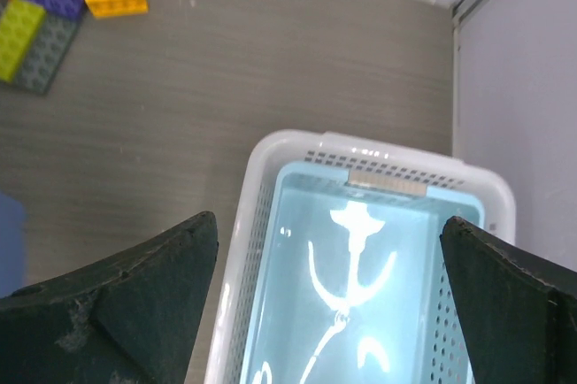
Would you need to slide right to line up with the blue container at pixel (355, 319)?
yep

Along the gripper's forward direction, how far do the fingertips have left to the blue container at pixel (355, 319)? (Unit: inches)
2.8 in

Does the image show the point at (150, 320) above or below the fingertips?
below

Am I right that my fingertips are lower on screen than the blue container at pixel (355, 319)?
nope

